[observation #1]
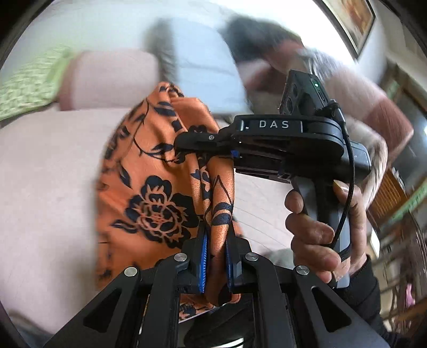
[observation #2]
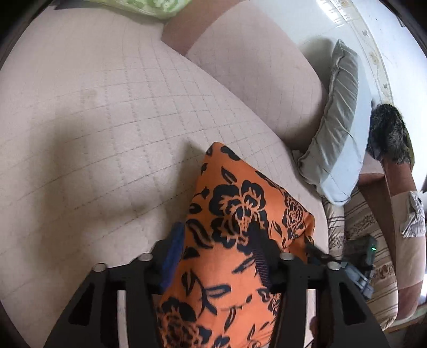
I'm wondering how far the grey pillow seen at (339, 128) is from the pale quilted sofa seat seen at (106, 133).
From the pale quilted sofa seat seen at (106, 133) to the grey pillow seen at (339, 128) it is 57.6 cm.
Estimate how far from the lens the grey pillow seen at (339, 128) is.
The grey pillow seen at (339, 128) sits 39.4 cm from the camera.
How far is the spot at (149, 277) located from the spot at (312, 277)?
The straight-line distance between the spot at (149, 277) and the spot at (312, 277) is 8.1 cm.
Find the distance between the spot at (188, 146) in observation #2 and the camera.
The distance between the camera and the spot at (188, 146) in observation #2 comes out to 21.9 cm.
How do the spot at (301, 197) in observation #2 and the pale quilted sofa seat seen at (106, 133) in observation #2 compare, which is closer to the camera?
Of the spot at (301, 197) in observation #2 and the pale quilted sofa seat seen at (106, 133) in observation #2, nearest the camera position is the pale quilted sofa seat seen at (106, 133) in observation #2.
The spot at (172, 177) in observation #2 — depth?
The spot at (172, 177) in observation #2 appears at a camera distance of 19.0 cm.
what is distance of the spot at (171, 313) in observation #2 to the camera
The distance between the camera and the spot at (171, 313) in observation #2 comes out to 9.9 cm.
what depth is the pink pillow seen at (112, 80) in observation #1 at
Seen from the camera, the pink pillow seen at (112, 80) in observation #1 lies at a depth of 49.5 cm.
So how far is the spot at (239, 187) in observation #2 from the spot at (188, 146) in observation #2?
The distance from the spot at (239, 187) in observation #2 to the spot at (188, 146) in observation #2 is 10.0 cm.
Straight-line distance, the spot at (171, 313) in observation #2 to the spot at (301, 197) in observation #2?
The direct distance between the spot at (171, 313) in observation #2 and the spot at (301, 197) in observation #2 works out to 46.7 cm.
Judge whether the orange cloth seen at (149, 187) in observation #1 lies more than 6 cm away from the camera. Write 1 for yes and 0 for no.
1
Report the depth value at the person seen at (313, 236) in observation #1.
The person seen at (313, 236) in observation #1 has a depth from the camera of 10.1 cm.
